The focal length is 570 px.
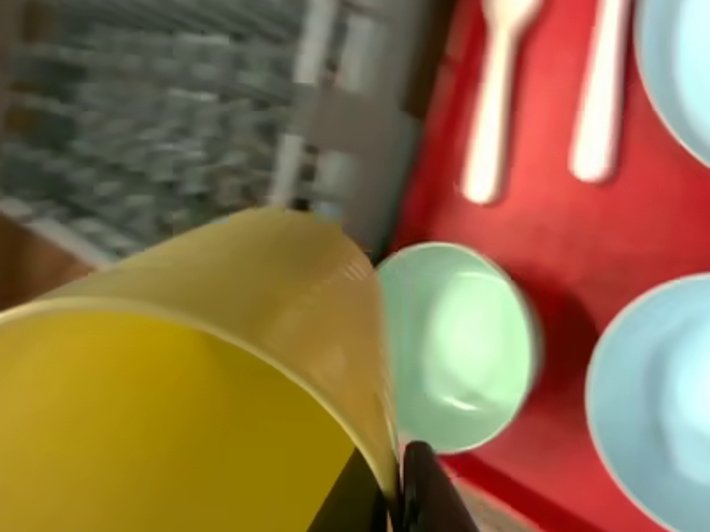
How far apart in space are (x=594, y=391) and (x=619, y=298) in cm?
6.4

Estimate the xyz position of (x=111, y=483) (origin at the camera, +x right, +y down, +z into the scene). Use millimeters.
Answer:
(-51, 46, 124)

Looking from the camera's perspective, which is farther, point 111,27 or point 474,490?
point 111,27

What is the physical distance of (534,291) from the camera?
0.335 m

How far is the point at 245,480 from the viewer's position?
0.449 feet

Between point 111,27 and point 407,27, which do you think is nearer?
point 407,27

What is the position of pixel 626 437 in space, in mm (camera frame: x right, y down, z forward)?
(133, 84, 270)

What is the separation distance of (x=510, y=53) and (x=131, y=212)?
416 millimetres

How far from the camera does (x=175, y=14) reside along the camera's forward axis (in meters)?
0.538

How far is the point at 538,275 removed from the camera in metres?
0.334

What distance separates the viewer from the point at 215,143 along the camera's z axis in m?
0.510

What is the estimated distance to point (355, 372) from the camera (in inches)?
3.38

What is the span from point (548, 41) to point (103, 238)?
0.404 m

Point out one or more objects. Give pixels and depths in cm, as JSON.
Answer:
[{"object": "rim pinched", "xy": [391, 469], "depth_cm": 7.8}]

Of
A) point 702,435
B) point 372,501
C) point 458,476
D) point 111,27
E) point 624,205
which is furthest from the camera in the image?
point 111,27

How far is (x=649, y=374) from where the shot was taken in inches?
11.05

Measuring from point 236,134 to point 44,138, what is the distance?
1.013 feet

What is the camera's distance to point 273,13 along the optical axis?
0.463m
